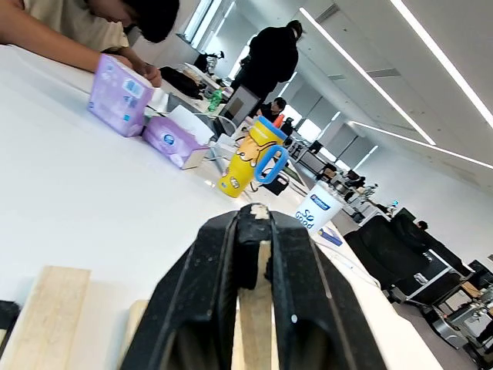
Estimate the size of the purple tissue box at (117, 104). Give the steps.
Actual size: about 12.0 cm
Endpoints: (111, 126), (128, 69)
Size in pixels = sqrt((128 - 111)^2 + (126 - 69)^2) = 59 px
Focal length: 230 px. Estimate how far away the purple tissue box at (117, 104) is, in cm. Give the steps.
Depth = focal length * actual size / size in pixels = 230 * 12.0 / 59 = 46.8 cm
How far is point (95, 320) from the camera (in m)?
0.201
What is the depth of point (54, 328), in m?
0.161
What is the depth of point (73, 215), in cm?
27.0
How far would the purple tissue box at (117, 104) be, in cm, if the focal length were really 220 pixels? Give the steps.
Depth = focal length * actual size / size in pixels = 220 * 12.0 / 59 = 44.7 cm
